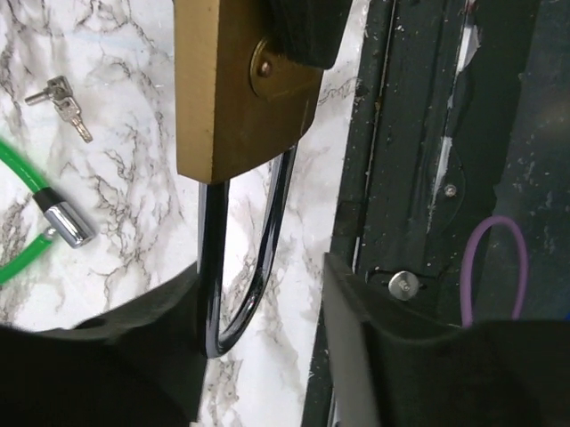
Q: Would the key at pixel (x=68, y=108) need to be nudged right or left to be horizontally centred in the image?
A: right
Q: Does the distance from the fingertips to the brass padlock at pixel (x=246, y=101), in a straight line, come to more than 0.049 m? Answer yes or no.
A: Yes
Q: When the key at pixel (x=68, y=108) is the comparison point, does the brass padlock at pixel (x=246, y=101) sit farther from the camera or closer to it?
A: closer
